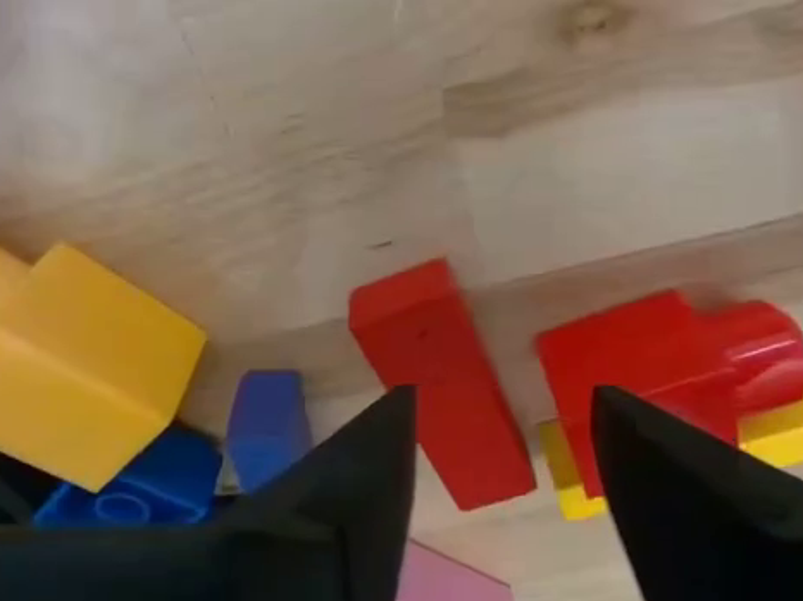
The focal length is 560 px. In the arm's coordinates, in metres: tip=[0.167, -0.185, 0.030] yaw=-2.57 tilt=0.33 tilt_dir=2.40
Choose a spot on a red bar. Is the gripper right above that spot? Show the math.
Red bar: pixel (441, 383)
Where the gripper would land: (484, 341)
Gap right in the image ≈ -0.009 m
Gap up in the image ≈ -0.011 m
Image right, in the arm's axes = (cos(yaw), sin(yaw)) = (cos(-2.57), sin(-2.57)) = (-0.841, -0.541)
Image up, in the arm's axes = (-sin(yaw), cos(yaw)) = (0.541, -0.841)
Move = gap right × image right + gap up × image up = -0.009 × (-0.841, -0.541) + (-0.011) × (0.541, -0.841) = (0.002, 0.014) m
New position = tip + move = (0.167, -0.185) + (0.002, 0.014) = (0.169, -0.171) m
Distance to move = √(0.002² + 0.014²) = 0.014 m
Lined up (within 0.02 m)? 0.014 < 0.02, so yes
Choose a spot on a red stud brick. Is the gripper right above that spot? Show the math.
Red stud brick: pixel (676, 365)
Where the gripper would land: (484, 341)
Gap right in the image ≈ 0.044 m
Gap up in the image ≈ -0.006 m
Image right, in the arm's axes = (cos(yaw), sin(yaw)) = (cos(-2.57), sin(-2.57)) = (-0.841, -0.541)
Image up, in the arm's axes = (-sin(yaw), cos(yaw)) = (0.541, -0.841)
Move = gap right × image right + gap up × image up = 0.044 × (-0.841, -0.541) + (-0.006) × (0.541, -0.841) = (-0.040, -0.019) m
New position = tip + move = (0.167, -0.185) + (-0.040, -0.019) = (0.127, -0.204) m
Distance to move = √((-0.040)² + (-0.019)²) = 0.044 m
Lined up (within 0.02 m)? 0.044 ≥ 0.02, so no
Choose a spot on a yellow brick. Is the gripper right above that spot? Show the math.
Yellow brick: pixel (796, 429)
Where the gripper would land: (484, 341)
Gap right in the image ≈ 0.080 m
Gap up in the image ≈ -0.028 m
Image right, in the arm's axes = (cos(yaw), sin(yaw)) = (cos(-2.57), sin(-2.57)) = (-0.841, -0.541)
Image up, in the arm's axes = (-sin(yaw), cos(yaw)) = (0.541, -0.841)
Move = gap right × image right + gap up × image up = 0.080 × (-0.841, -0.541) + (-0.028) × (0.541, -0.841) = (-0.082, -0.020) m
New position = tip + move = (0.167, -0.185) + (-0.082, -0.020) = (0.085, -0.205) m
Distance to move = √((-0.082)² + (-0.020)²) = 0.084 m
Lined up (within 0.02 m)? 0.084 ≥ 0.02, so no
